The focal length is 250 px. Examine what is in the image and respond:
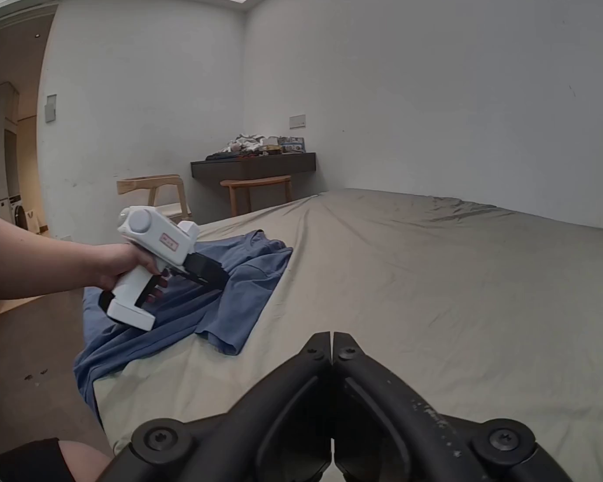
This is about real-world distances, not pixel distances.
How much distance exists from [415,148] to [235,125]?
5.581ft

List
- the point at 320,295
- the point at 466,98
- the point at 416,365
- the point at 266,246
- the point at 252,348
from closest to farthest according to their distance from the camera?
1. the point at 416,365
2. the point at 252,348
3. the point at 320,295
4. the point at 266,246
5. the point at 466,98

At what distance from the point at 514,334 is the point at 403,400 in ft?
1.246

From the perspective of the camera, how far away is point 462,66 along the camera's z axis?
0.854 meters

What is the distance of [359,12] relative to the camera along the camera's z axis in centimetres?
110.1

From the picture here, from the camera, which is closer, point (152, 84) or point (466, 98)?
point (466, 98)

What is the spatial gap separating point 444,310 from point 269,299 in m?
0.318

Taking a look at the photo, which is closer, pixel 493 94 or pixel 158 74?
pixel 493 94

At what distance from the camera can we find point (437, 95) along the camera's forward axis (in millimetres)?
1015

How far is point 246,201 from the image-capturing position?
167.7cm

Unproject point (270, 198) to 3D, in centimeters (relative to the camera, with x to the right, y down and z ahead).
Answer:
(-20.9, -28.4, 164.6)

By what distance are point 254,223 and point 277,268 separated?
1.332ft

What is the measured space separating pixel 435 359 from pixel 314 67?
6.062 feet

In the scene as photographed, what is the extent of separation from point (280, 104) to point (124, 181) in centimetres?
130.8

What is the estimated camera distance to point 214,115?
6.596 feet

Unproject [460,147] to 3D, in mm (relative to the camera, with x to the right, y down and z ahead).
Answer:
(801, -478, 1028)

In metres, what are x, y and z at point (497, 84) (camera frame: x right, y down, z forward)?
(0.918, -0.755, 0.769)

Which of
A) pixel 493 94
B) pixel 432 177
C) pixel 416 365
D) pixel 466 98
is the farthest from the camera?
pixel 432 177

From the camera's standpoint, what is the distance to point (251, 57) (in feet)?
6.226

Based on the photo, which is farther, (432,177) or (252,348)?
(432,177)

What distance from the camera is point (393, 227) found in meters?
0.797

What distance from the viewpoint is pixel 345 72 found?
1.337m

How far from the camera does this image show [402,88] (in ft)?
3.715
